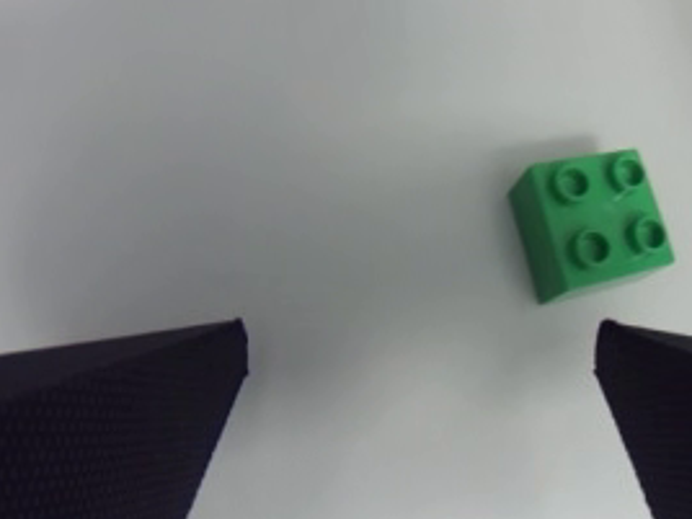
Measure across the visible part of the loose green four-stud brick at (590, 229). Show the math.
Real span ≈ 3.1 cm
Edge pixels: (568, 158), (608, 283)
Span in pixels = √((608 − 568)² + (283 − 158)²) = 131 px
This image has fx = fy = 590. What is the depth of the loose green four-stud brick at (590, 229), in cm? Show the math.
Distance = focal length × real span ÷ span in pixels = 590 × 3.1 ÷ 131 = 14.0 cm
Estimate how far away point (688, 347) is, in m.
0.075
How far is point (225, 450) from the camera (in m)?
0.121
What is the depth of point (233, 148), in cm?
14.9
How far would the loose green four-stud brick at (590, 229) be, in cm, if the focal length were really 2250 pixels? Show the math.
Distance = focal length × real span ÷ span in pixels = 2250 × 3.1 ÷ 131 = 53.2 cm
